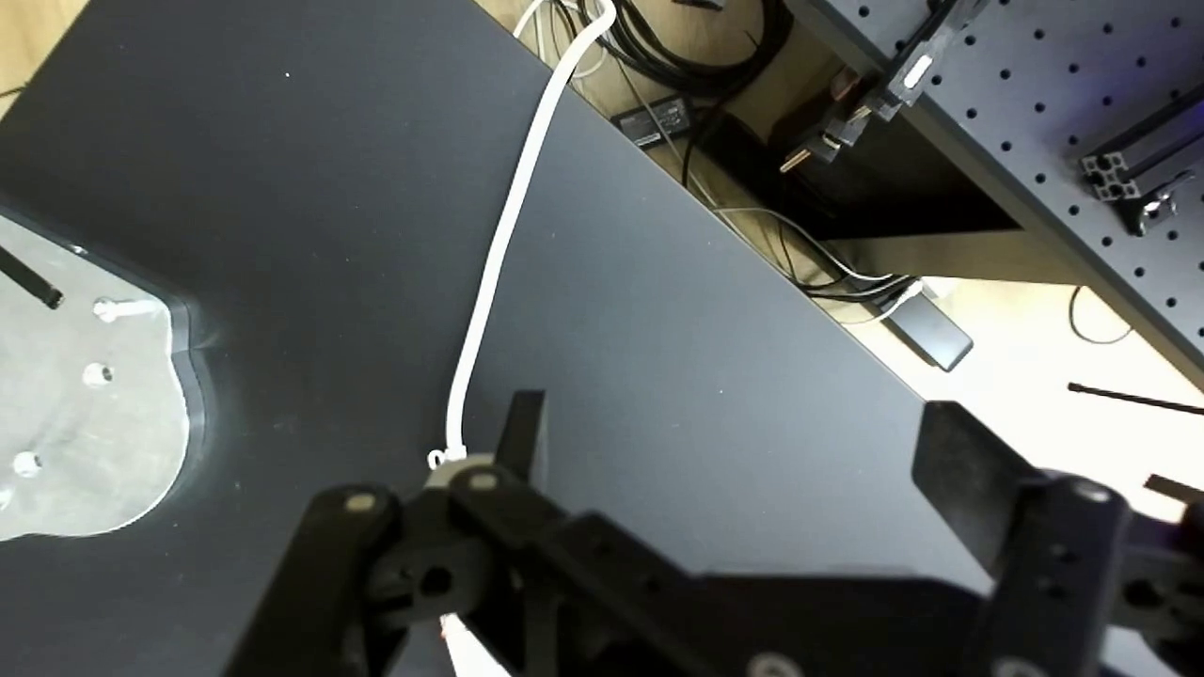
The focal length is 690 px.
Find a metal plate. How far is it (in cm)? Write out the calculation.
Location: (94, 405)
Endpoints: (95, 264), (95, 534)
Size in pixels = 534 − 264 = 270 px
Physical size ≈ 16.3 cm
Distance = focal length × physical size ÷ size in pixels = 690 × 16.3 ÷ 270 = 41.7 cm
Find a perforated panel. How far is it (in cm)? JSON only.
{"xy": [1081, 84], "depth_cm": 49.0}
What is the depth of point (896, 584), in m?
0.095
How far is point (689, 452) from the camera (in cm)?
44.8
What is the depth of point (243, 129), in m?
0.415
